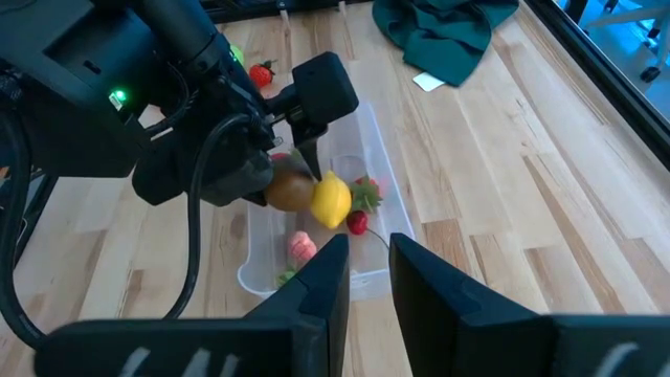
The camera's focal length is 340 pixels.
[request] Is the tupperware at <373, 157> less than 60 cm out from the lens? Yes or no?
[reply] Yes.
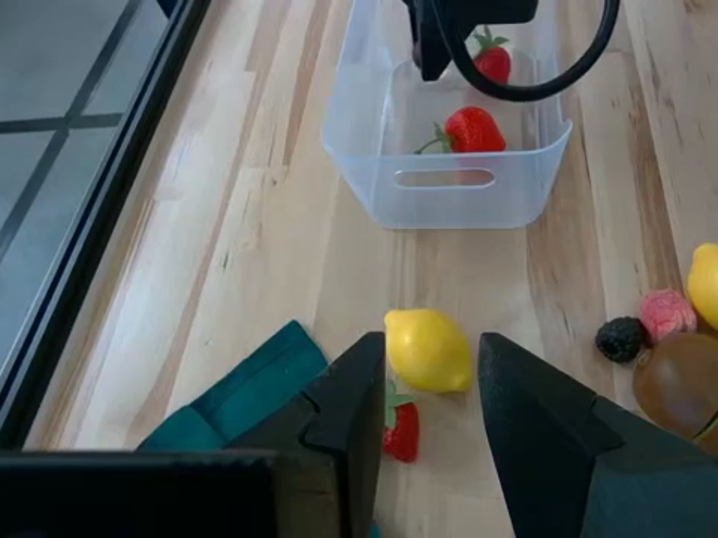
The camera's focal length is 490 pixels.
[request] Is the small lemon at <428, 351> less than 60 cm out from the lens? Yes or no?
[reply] Yes.
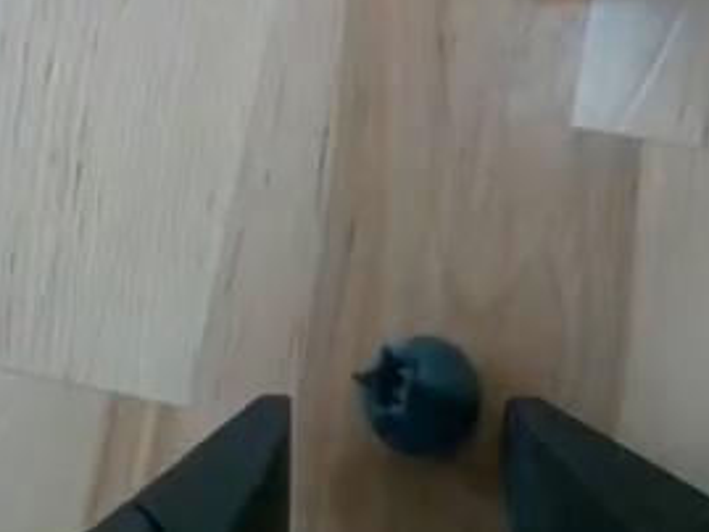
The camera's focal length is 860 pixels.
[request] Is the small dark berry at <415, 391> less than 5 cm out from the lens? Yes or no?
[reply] No.
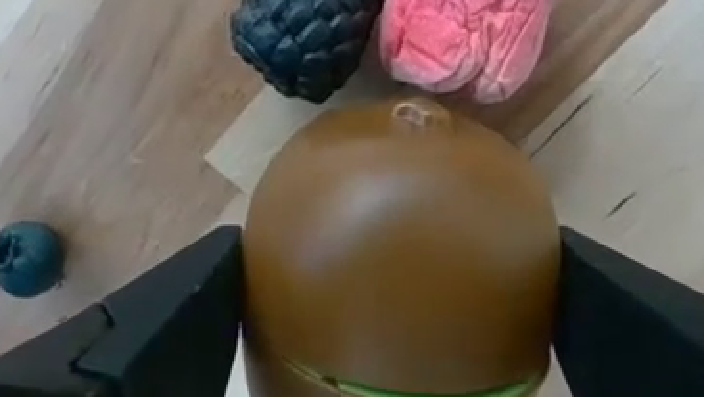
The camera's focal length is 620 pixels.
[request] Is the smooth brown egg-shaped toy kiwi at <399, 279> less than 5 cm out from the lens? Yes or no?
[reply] No.
